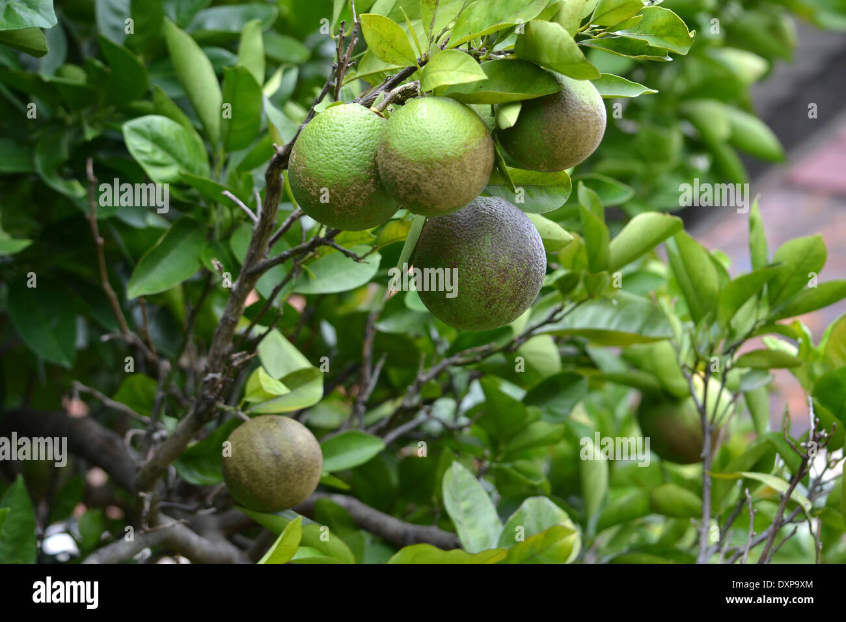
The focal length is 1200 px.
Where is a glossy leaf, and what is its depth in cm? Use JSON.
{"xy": [195, 78], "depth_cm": 85.9}
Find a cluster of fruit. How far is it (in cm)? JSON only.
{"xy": [448, 188], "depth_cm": 60.1}
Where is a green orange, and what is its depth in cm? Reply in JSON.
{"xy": [481, 264], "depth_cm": 64.4}
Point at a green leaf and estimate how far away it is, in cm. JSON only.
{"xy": [615, 321], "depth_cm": 87.7}
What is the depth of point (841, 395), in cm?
81.7
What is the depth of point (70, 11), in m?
1.00
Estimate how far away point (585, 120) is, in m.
0.62
